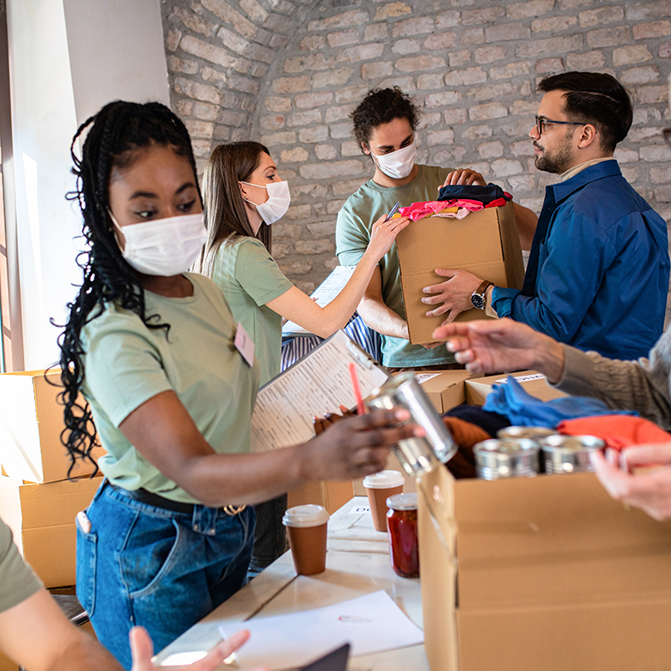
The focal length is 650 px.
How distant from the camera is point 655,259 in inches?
74.7

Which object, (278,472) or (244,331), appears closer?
(278,472)

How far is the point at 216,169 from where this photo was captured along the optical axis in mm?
2062

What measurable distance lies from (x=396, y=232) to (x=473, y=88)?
2234mm

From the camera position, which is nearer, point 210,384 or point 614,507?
point 614,507

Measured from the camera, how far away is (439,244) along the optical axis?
6.80 feet

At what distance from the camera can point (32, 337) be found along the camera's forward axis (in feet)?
9.47

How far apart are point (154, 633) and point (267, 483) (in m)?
0.41

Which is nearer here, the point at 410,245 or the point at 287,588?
the point at 287,588

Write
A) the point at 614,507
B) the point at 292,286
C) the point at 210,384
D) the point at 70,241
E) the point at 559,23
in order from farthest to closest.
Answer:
1. the point at 559,23
2. the point at 70,241
3. the point at 292,286
4. the point at 210,384
5. the point at 614,507

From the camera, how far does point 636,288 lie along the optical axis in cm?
189

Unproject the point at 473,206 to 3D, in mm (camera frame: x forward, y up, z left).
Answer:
(2016, 398, -427)

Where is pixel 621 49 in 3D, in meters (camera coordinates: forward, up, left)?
(3.64, 1.59, -1.59)

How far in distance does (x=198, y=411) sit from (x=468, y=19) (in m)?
3.56

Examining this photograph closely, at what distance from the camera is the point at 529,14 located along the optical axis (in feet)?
12.3

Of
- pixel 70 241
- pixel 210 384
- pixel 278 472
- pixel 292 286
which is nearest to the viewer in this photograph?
pixel 278 472

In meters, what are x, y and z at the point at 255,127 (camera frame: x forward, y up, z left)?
(4.24, 1.35, 0.52)

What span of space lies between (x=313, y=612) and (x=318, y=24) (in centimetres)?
387

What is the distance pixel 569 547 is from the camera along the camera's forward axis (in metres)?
0.63

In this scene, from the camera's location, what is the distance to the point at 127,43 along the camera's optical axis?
3.13m

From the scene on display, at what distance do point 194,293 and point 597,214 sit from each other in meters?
1.23

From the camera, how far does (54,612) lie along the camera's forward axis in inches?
36.8

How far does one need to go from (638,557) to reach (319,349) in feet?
2.45
